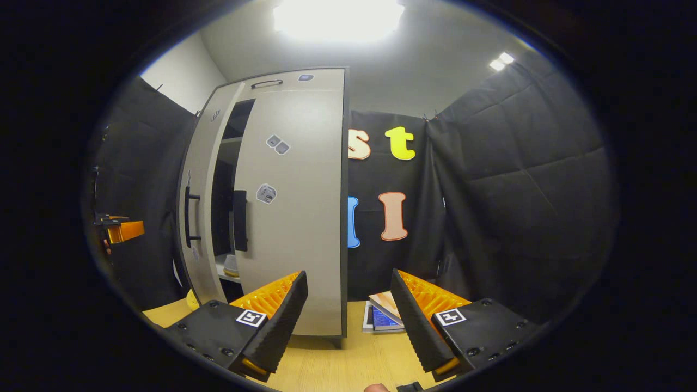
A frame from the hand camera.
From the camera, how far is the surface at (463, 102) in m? 0.663
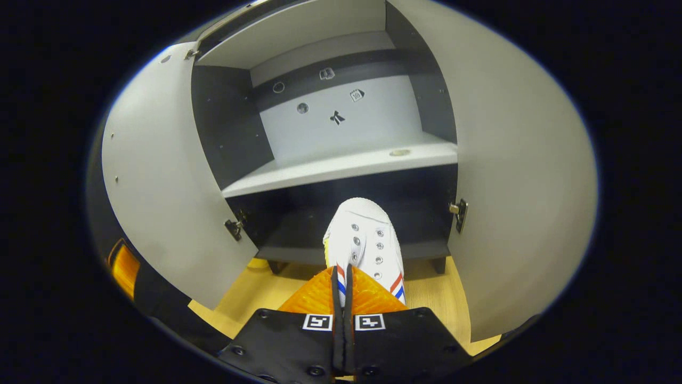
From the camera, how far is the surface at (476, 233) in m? 0.160
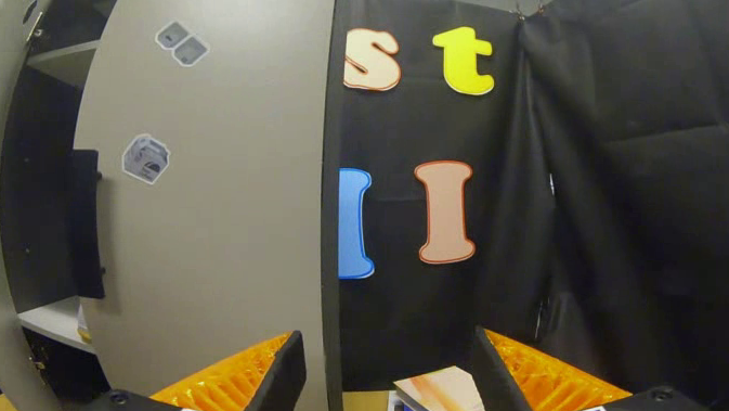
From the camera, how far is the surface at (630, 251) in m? 0.599
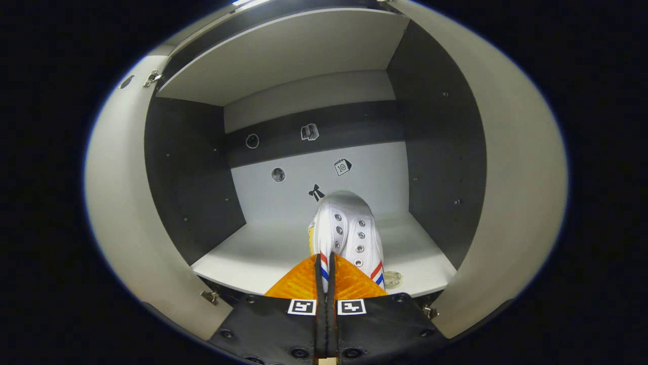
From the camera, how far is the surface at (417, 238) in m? 0.267
